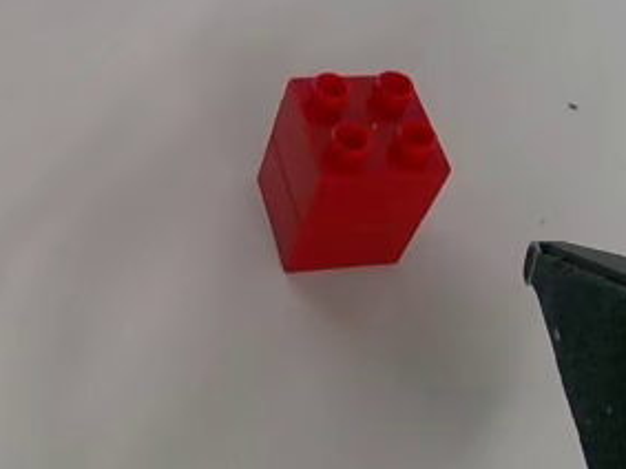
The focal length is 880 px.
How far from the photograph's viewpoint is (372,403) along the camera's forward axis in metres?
0.203

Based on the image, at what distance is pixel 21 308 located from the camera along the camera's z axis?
0.196m

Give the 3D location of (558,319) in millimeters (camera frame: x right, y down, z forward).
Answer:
(28, 10, 105)

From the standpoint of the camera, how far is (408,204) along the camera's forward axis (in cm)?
20.9

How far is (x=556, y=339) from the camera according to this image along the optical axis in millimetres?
106

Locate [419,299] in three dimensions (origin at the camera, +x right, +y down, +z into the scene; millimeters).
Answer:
(26, 16, 226)

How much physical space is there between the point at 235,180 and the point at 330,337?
0.051 metres

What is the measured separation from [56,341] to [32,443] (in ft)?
0.082

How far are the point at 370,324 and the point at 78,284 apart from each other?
0.071 meters

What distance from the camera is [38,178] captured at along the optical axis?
22.0 centimetres

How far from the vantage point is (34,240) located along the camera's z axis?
208 millimetres

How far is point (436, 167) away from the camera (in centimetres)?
20.4

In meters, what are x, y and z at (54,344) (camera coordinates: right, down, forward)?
(-0.058, 0.024, 0.193)

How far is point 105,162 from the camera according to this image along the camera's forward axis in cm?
22.7

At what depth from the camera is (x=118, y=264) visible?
0.210 m
